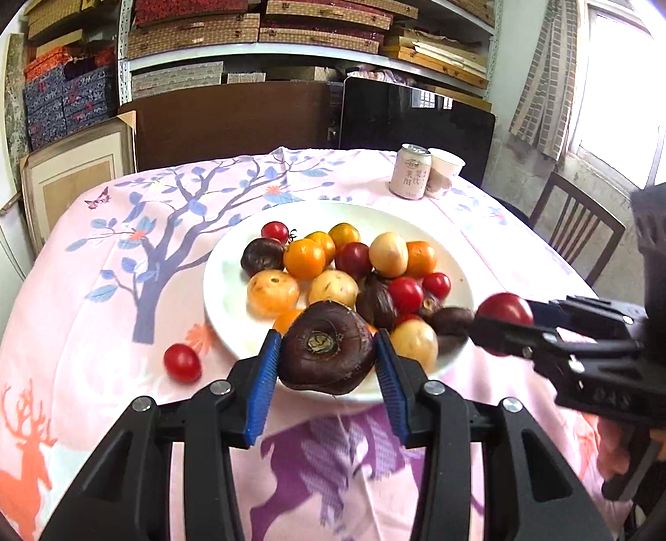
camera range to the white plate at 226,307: 209 millimetres
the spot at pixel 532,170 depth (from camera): 1160 millimetres
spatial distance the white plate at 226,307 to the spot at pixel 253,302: 26 millimetres
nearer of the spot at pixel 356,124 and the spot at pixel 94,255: the spot at pixel 94,255
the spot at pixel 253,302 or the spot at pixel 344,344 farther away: the spot at pixel 253,302
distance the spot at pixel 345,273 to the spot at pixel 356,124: 994 millimetres
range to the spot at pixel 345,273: 235 millimetres
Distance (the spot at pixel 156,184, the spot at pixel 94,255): 199 millimetres
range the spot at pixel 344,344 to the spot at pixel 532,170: 1673 millimetres
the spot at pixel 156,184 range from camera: 395 millimetres
